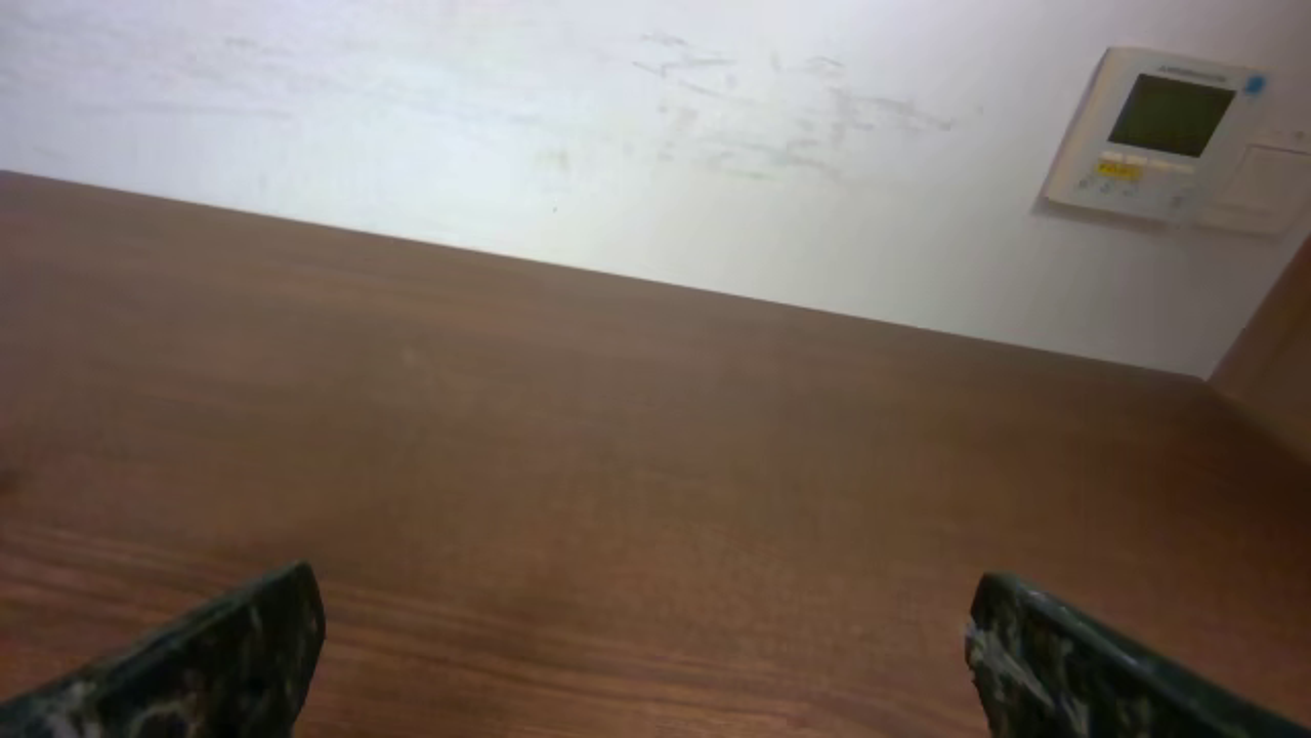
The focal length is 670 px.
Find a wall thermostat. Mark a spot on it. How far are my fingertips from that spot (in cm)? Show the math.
Where the fingertips would meet: at (648, 610), depth ≈ 9.5 cm
Wall thermostat: at (1168, 121), depth ≈ 52.4 cm
Forward = object depth − fingertip depth = 52.4 − 9.5 = 42.9 cm
Right of the fingertips ≈ 41.3 cm
Down from the fingertips ≈ -22.9 cm
Straight-line distance = √(forward² + right² + down²) = √(42.9² + 41.3² + (-22.9)²) = 63.8 cm
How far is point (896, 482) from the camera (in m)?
0.419
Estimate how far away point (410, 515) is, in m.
0.329
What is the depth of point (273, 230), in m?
0.588
